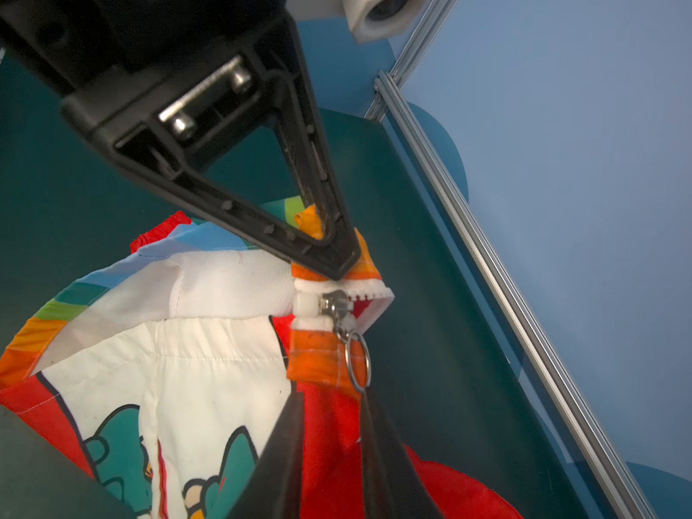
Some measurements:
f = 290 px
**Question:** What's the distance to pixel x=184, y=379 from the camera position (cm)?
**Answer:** 16.4 centimeters.

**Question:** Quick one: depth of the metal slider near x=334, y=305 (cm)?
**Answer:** 10.9 centimeters.

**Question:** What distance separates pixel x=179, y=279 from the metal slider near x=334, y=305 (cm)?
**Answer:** 12.8 centimeters.

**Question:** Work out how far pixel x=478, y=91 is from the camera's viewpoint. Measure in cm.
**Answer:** 58.2 centimeters.

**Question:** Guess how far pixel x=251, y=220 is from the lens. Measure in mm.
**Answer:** 90 millimeters.

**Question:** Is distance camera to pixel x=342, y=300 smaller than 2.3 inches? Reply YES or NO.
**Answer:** NO.

